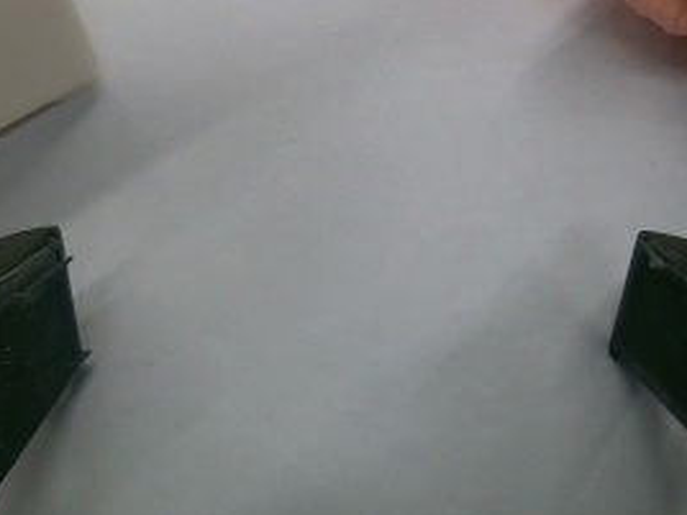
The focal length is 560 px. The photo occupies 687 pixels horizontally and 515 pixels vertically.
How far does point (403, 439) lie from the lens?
0.292 ft

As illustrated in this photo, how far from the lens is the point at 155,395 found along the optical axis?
88 mm

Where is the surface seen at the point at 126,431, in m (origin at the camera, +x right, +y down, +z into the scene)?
(-0.034, 0.028, 0.085)

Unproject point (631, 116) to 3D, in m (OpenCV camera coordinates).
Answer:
(0.061, -0.030, 0.121)

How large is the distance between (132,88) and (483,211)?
7.6cm

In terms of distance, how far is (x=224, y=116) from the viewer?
11.3 cm

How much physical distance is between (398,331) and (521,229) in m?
0.032

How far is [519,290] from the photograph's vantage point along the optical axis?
102 millimetres

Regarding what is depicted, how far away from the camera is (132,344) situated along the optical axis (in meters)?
0.092

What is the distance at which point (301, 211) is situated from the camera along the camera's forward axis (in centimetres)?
10.5

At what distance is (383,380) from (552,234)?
1.72 inches

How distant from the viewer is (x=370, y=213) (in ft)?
0.348

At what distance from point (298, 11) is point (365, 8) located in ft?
0.050

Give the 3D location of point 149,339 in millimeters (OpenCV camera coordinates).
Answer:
(-33, 14, 92)

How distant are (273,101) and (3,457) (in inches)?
3.19

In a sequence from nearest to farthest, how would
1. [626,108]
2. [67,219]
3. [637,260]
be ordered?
1. [637,260]
2. [67,219]
3. [626,108]

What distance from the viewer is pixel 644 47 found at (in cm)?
13.0

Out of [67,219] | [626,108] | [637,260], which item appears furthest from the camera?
[626,108]

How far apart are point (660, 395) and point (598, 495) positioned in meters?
0.021

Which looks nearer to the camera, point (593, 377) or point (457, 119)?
point (593, 377)

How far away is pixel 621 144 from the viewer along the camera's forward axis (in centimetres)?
11.8

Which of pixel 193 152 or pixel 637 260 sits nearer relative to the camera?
pixel 637 260
